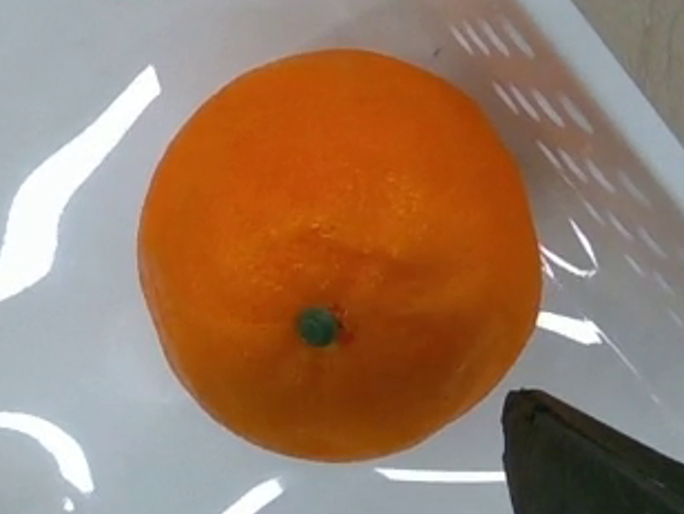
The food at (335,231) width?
6.6 centimeters
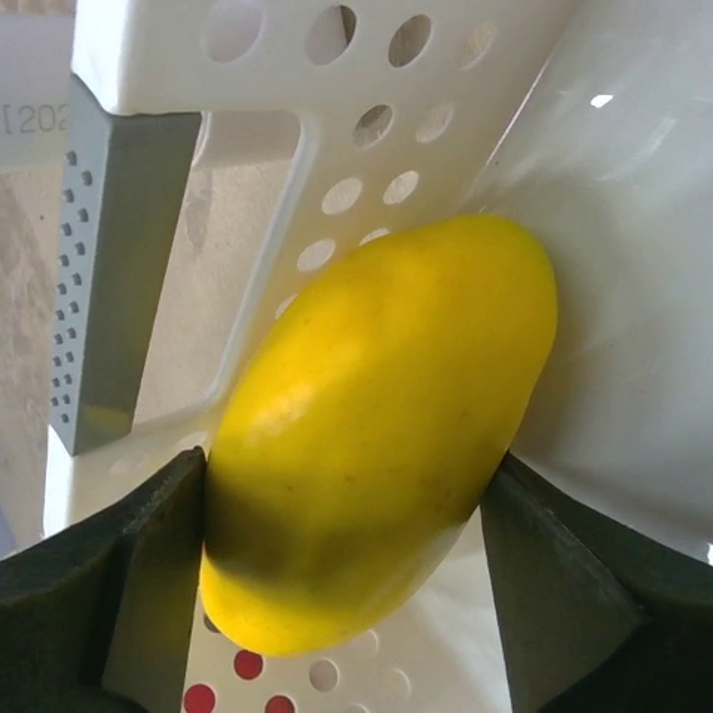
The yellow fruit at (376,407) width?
5.1 centimeters
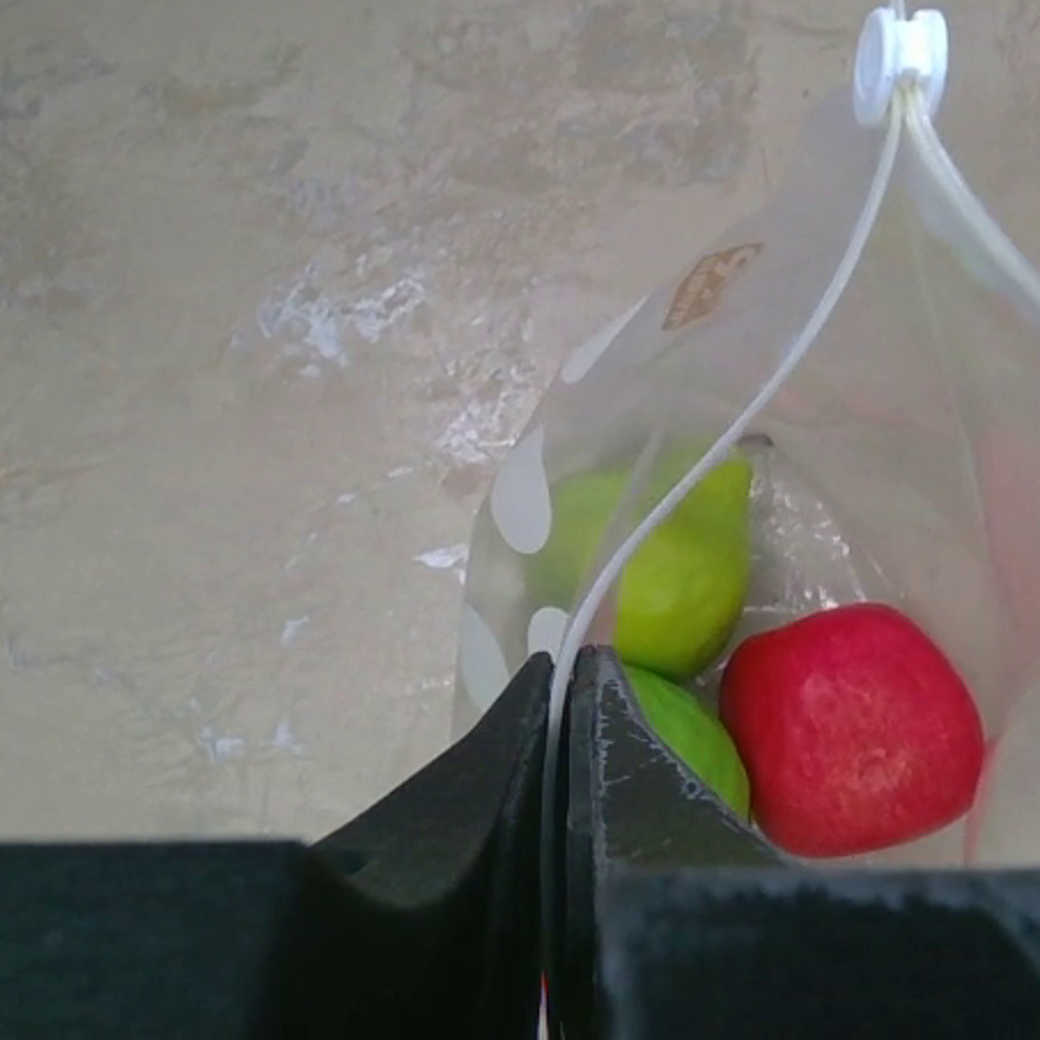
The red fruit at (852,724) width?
6.5 centimeters
